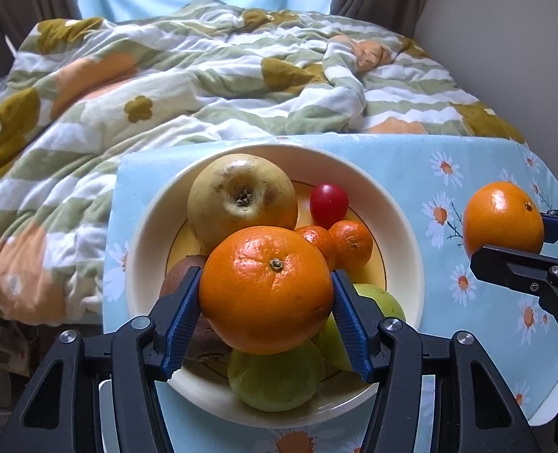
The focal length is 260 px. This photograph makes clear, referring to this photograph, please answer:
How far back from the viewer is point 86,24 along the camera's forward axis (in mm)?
444

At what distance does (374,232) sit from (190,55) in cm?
68.9

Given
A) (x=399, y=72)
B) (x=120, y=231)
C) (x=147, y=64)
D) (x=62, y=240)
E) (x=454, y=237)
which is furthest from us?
(x=399, y=72)

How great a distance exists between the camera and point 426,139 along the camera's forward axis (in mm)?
286

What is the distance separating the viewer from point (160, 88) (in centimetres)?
48.0

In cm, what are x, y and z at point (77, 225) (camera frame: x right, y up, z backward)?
(-36.0, -0.6, -37.1)

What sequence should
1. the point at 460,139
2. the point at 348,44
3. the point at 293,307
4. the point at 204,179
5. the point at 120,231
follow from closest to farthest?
the point at 293,307 < the point at 204,179 < the point at 120,231 < the point at 460,139 < the point at 348,44

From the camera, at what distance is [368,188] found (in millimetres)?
197

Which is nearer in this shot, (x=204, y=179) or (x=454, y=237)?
(x=204, y=179)

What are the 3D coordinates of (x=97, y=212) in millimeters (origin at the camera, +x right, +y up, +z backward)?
(-297, 17, -357)

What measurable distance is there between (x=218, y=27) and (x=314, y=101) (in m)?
0.554

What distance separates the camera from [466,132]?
0.507 metres

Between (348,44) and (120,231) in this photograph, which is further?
(348,44)

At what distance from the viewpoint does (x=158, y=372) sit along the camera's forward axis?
63mm

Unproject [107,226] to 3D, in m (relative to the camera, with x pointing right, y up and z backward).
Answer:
(-0.269, -0.006, -0.350)

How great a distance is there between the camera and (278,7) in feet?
3.315

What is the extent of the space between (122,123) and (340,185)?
0.492 metres

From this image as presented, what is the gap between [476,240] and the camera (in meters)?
0.107

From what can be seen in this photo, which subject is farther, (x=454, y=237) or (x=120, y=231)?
(x=454, y=237)

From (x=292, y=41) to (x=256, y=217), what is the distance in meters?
0.821

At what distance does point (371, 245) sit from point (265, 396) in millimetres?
117

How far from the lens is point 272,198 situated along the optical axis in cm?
14.6

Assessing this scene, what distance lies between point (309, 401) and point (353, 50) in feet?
2.730
